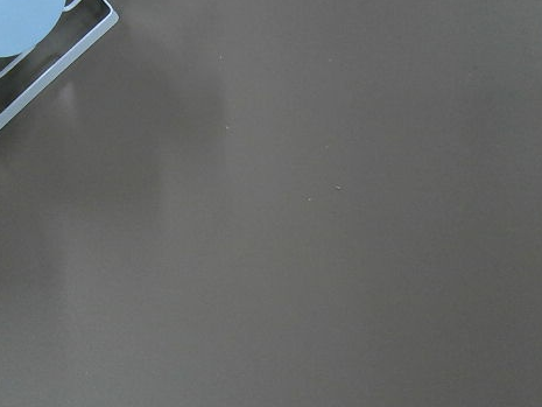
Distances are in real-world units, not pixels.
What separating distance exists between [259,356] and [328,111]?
0.590 ft

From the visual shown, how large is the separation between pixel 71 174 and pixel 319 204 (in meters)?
0.183

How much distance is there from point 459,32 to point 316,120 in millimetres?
121

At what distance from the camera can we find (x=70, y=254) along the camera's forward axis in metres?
0.392

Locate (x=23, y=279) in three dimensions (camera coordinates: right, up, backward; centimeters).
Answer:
(-18.0, -5.5, -39.2)

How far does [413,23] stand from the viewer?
0.389 metres

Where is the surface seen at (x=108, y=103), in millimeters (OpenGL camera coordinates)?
(-120, 74, -395)

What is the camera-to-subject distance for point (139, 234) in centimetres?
39.1

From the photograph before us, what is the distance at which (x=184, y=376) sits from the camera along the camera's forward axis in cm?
38.5

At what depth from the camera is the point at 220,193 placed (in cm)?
38.9

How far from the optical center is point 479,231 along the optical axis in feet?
1.253

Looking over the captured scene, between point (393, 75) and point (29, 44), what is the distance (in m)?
0.242

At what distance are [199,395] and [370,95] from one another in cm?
24.4

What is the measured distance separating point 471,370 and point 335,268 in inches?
4.47

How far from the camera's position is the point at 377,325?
15.03 inches

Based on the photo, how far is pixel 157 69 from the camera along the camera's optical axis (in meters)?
0.395

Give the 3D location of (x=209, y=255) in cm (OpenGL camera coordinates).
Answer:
(-4.4, -3.7, -38.8)

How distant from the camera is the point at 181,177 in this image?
0.391 metres
